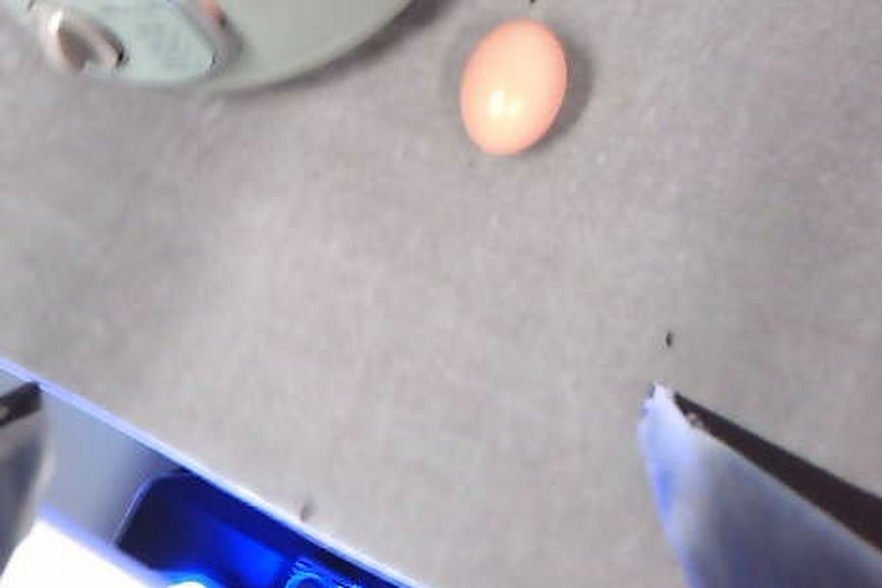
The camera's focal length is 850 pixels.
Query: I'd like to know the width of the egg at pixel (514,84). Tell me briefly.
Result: It measures about 4.4 cm.
